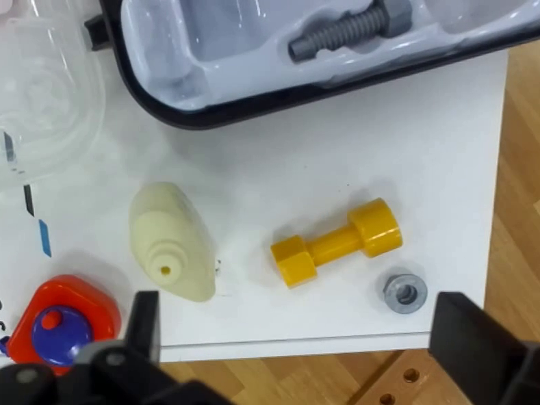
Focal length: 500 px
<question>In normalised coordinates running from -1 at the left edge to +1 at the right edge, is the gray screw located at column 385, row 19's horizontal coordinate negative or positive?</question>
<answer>positive</answer>
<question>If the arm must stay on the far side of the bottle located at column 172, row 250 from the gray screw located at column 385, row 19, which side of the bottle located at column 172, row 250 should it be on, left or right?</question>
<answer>left</answer>
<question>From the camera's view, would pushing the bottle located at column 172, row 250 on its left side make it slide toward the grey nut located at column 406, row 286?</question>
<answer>yes</answer>
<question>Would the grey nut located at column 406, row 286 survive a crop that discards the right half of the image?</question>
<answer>no</answer>
